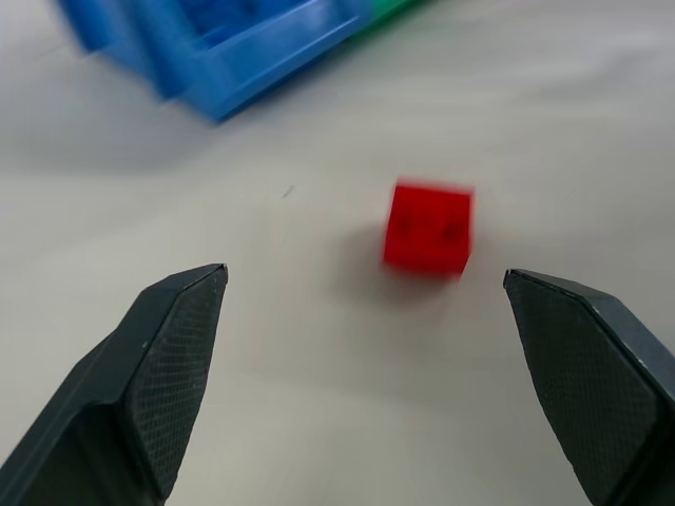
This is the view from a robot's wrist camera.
Across, is the red block at (427, 241) bigger than 4.6 cm? Reply YES or NO. NO.
Find the depth of the red block at (427, 241). 15.5 cm.
